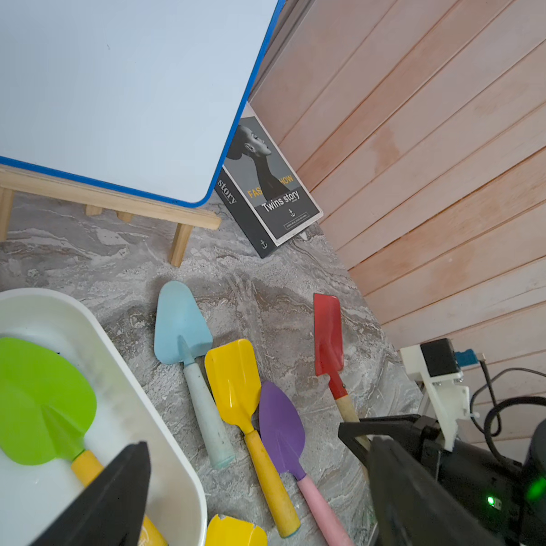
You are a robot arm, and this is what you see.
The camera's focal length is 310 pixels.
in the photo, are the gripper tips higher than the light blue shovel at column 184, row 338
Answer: no
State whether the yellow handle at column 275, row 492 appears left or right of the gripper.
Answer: right
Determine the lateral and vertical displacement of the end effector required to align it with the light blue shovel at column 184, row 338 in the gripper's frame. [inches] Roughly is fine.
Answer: 3 inches to the left / 5 inches down
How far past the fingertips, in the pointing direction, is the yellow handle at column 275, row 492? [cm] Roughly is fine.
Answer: about 14 centimeters
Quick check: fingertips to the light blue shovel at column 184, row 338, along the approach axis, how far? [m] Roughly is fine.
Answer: about 0.23 meters
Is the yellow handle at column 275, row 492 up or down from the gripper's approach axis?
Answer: down
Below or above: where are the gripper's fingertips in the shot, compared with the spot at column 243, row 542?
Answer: above
